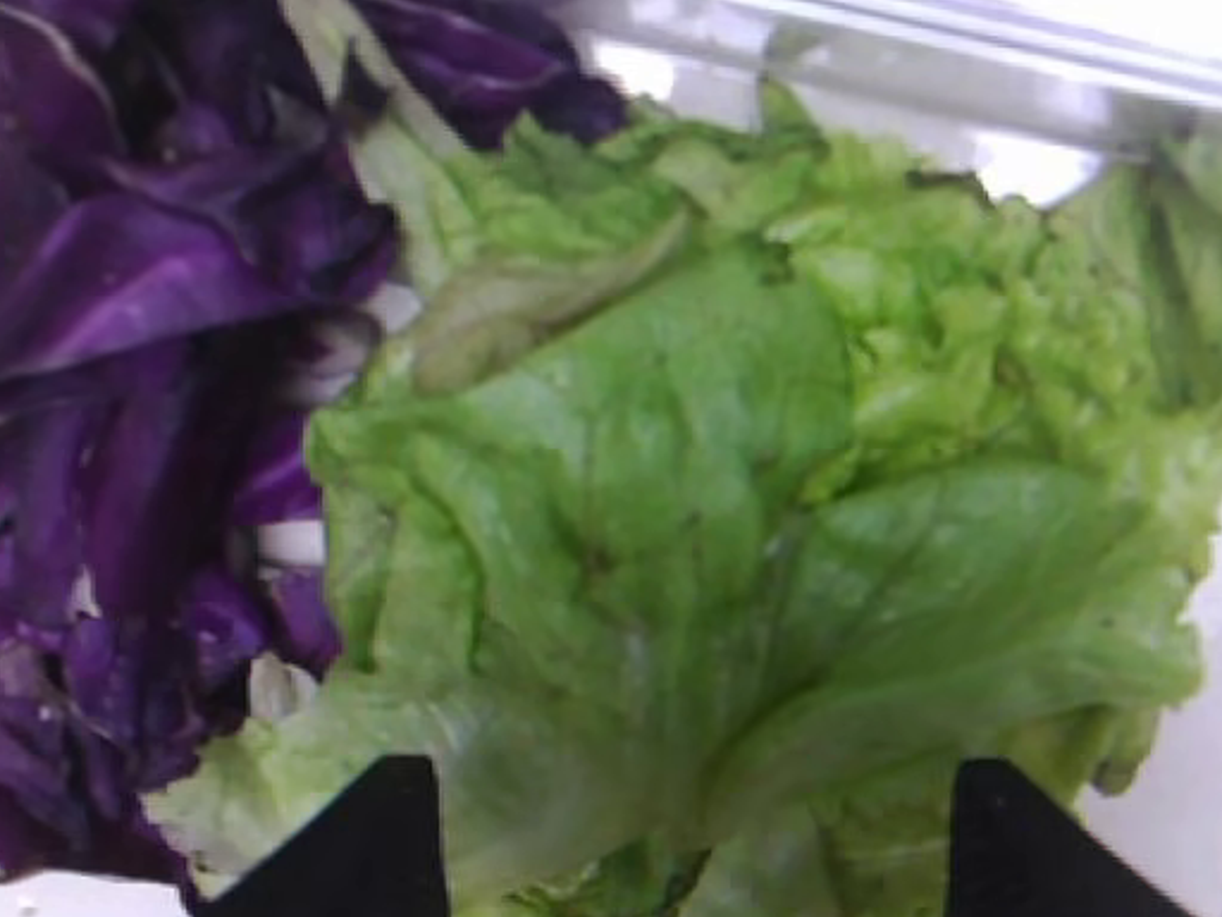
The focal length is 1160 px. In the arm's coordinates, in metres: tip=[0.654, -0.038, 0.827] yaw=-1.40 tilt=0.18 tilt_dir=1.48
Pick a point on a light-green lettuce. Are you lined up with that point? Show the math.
Light-green lettuce: pixel (764, 540)
Spot straight below the gripper: (715, 785)
Gap right in the picture ≈ 0.005 m
Gap up in the picture ≈ 0.029 m
Picture right, in the arm's axes = (cos(yaw), sin(yaw)) = (cos(-1.40), sin(-1.40)) = (0.170, -0.985)
Picture up, in the arm's axes = (-sin(yaw), cos(yaw)) = (0.985, 0.170)
Move = gap right × picture right + gap up × picture up = 0.005 × (0.170, -0.985) + 0.029 × (0.985, 0.170) = (0.029, 0.000) m
Target = tip + move = (0.654, -0.038) + (0.029, 0.000) = (0.683, -0.038) m
Length of the move = √(0.029² + 0.000²) = 0.029 m
Lined up (within 0.02 m)? 0.029 ≥ 0.02, so no
